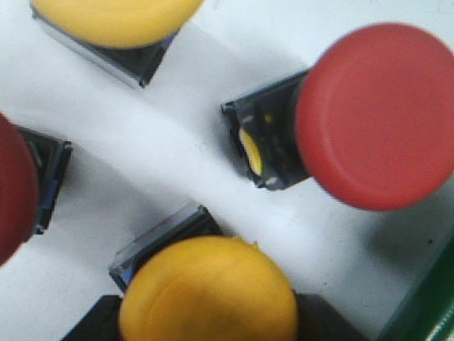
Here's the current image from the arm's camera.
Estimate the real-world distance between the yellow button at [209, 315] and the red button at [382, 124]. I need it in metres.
0.053 m.

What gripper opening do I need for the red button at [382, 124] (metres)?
0.038 m.

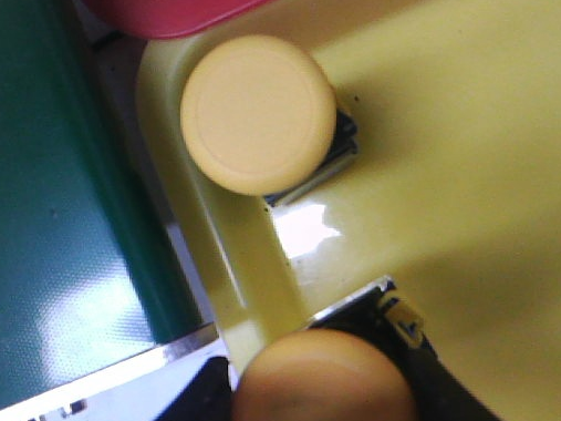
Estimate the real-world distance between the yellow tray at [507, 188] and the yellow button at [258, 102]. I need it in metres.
0.111 m.

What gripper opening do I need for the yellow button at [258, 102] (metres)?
0.039 m.

